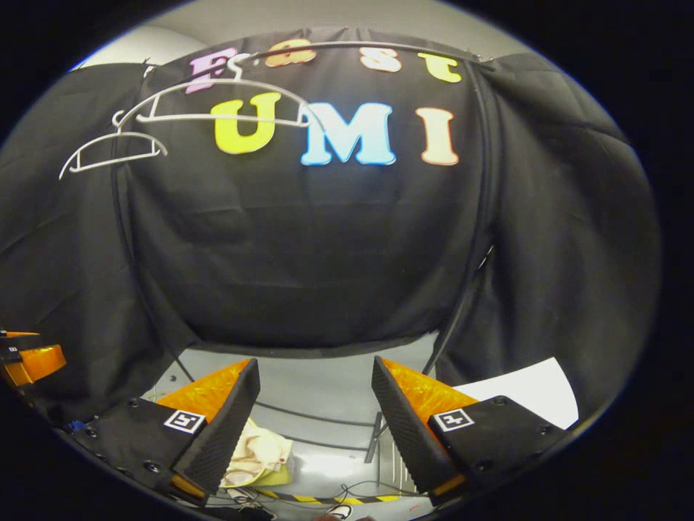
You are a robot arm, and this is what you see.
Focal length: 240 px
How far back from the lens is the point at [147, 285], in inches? 36.8 inches.
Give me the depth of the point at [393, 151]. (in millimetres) 814 millimetres.
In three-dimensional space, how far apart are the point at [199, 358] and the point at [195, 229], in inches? 37.1 inches.
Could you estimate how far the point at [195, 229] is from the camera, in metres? 0.892 metres.
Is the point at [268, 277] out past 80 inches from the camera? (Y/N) N.
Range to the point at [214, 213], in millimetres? 871 millimetres.
